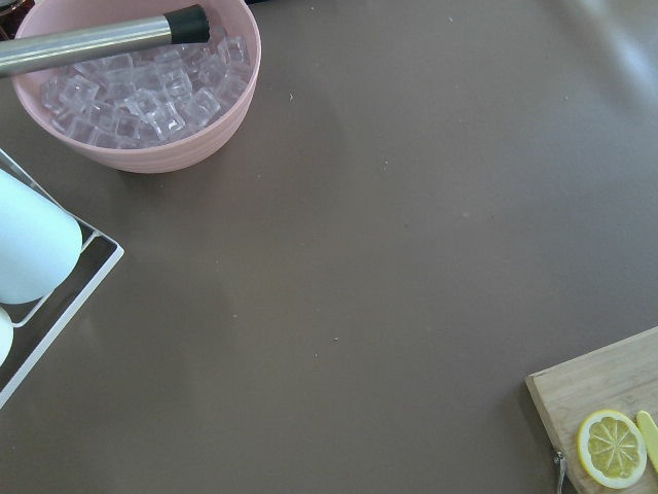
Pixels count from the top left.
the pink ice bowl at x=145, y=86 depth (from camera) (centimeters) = 41
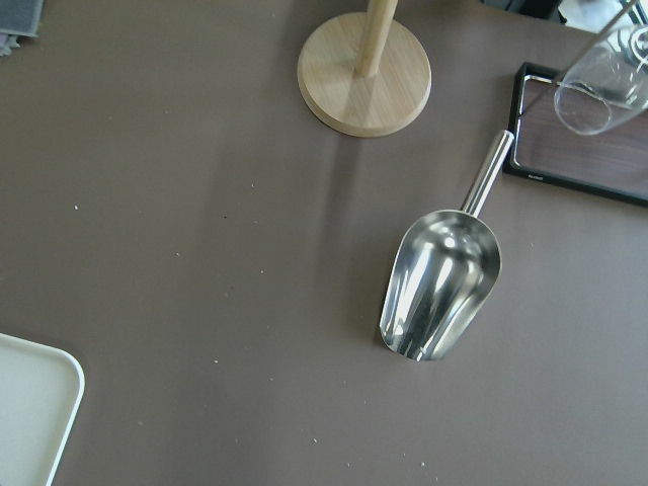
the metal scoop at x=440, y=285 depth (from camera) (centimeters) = 46
